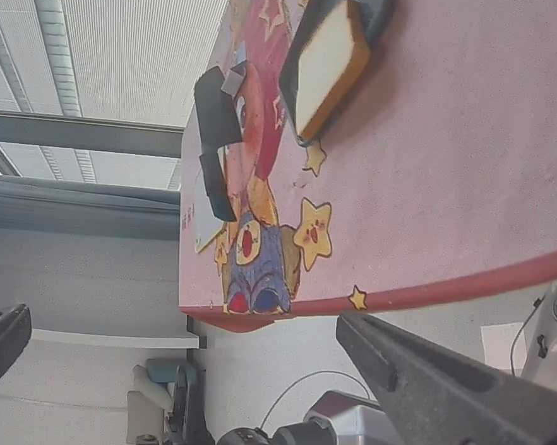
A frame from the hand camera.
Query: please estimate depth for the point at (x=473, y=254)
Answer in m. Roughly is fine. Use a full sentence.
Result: The point at (x=473, y=254) appears at a camera distance of 0.16 m.
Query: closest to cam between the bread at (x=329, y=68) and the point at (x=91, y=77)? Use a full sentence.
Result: Comparing how far the bread at (x=329, y=68) and the point at (x=91, y=77) are from the camera, the nearer is the bread at (x=329, y=68).
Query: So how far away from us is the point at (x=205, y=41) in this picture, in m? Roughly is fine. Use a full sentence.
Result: The camera is separated from the point at (x=205, y=41) by 1.10 m.
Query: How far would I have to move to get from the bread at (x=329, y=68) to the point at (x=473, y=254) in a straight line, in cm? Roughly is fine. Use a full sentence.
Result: The point at (x=473, y=254) lies at a distance from the bread at (x=329, y=68) of about 15 cm.
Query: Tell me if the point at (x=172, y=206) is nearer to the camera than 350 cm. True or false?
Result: True.
